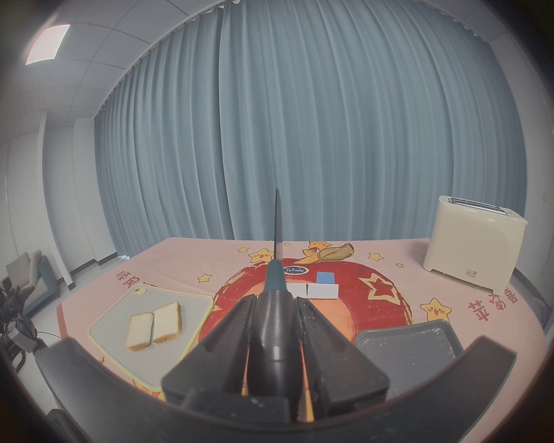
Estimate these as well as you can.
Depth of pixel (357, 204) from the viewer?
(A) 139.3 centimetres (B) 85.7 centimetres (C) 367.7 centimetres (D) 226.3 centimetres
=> B
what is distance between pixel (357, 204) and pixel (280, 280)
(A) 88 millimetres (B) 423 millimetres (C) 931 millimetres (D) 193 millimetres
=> C
